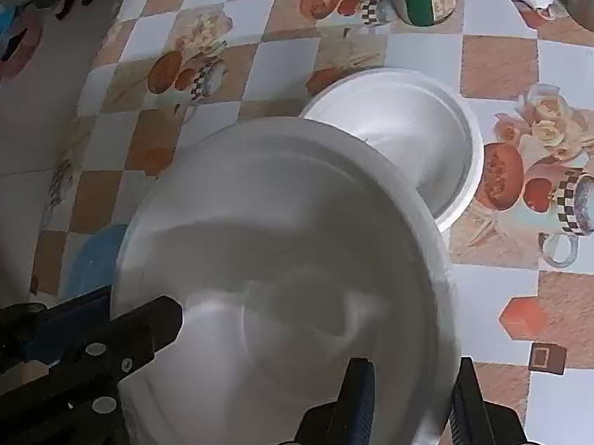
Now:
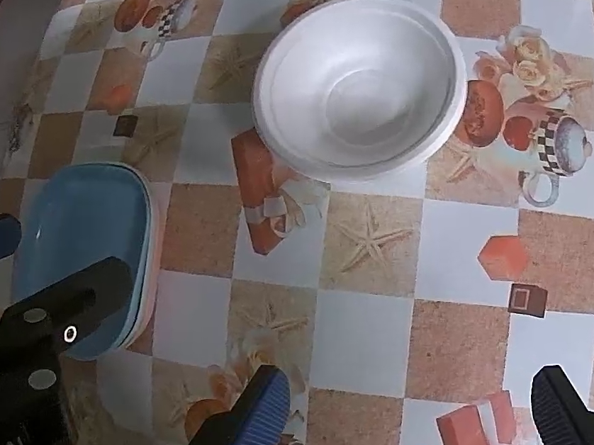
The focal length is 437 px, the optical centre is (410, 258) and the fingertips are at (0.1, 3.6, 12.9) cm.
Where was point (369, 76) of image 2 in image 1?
[390, 147]
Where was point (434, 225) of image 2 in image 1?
[456, 289]
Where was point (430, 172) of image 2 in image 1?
[453, 237]
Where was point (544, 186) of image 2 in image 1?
[563, 247]
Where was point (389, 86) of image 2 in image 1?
[409, 157]
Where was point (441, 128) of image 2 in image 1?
[461, 196]
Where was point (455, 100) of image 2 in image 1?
[473, 168]
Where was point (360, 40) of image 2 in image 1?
[380, 113]
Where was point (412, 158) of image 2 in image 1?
[435, 225]
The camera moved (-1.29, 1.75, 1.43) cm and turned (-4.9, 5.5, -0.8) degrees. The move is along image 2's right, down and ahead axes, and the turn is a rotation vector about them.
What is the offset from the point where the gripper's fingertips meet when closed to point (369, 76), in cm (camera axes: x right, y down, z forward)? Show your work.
Match in image 1: (390, 147)
Lens distortion: too large to triangulate
Depth by eye ≈ 28.9 cm
Right of the camera ≈ -2.9 cm
Down from the camera ≈ -12.9 cm
From the fingertips = (right, down, depth) - fingertips = (-2.9, -12.9, 28.9) - (0.1, 3.6, 12.9) = (-3.0, -16.5, 16.0) cm
Would the fingertips close on that exact spot? no
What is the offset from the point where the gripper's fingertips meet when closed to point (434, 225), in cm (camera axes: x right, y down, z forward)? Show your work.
Match in image 1: (456, 289)
Lens distortion: small
Corrected for the turn = (456, 289) rotated by (4.9, -5.5, 0.8) degrees = (414, 252)
Shift in y = 252 - 225 = 27 px
Pixels from centre = 252 - 258 = -6 px
Depth = (focal length * move down - pixels from centre * move ahead) / shift = (437 * 1.75 - (-6) * 1.43) / 27 = (764.75 - (-8.58)) / 27 = 773.33 / 27 = 28.6 cm
Right of the camera = (x - centre x) * depth / focal length = (434 - 410) * 28.6 / 437 = 1.6 cm
Down from the camera = (y - centre y) * depth / focal length = (225 - 258) * 28.6 / 437 = -2.2 cm
From the fingertips = (right, down, depth) - fingertips = (1.6, -2.2, 28.6) - (0.1, 3.6, 12.9) = (1.5, -5.8, 15.7) cm
Would the fingertips close on that exact spot? no
